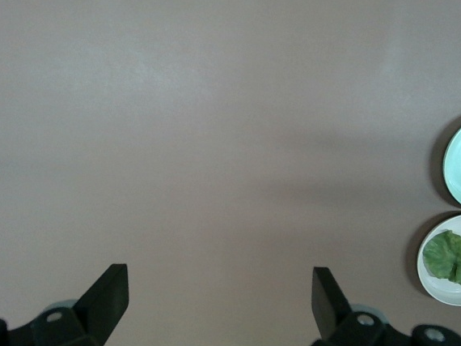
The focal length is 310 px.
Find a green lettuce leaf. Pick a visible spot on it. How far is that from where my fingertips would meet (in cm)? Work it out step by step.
Where the fingertips would meet: pixel (220, 282), depth ≈ 16.4 cm
Green lettuce leaf: pixel (446, 253), depth ≈ 62.2 cm
Ahead = object depth − fingertip depth = 62.2 − 16.4 = 45.8 cm
Right of the fingertips ≈ 42.4 cm
Down from the fingertips ≈ 11.6 cm
Straight-line distance = √(ahead² + right² + down²) = √(45.8² + 42.4² + 11.6²) = 63.5 cm
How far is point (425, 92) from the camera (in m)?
0.587
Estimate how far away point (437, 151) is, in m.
0.606
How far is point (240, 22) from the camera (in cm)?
56.3
